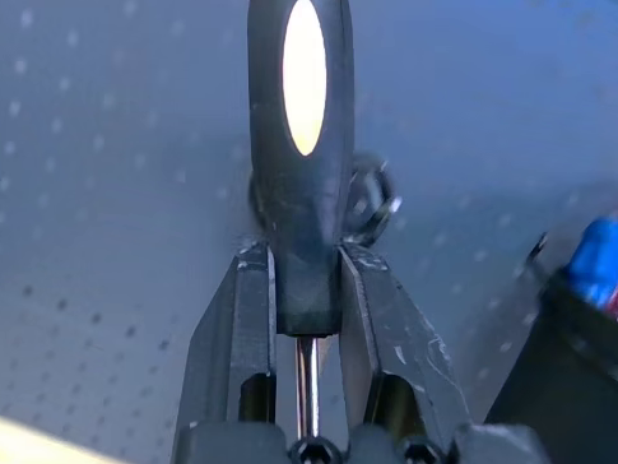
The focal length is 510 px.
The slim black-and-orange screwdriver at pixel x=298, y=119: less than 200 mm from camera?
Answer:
Yes.
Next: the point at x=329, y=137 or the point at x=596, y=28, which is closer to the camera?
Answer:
The point at x=329, y=137.
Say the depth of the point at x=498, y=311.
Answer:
Around 309 mm.
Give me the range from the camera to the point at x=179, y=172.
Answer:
Around 276 mm.
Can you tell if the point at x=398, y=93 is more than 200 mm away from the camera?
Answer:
Yes.
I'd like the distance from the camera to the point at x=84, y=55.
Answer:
Around 249 mm.
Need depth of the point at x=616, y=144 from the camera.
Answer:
Around 261 mm.
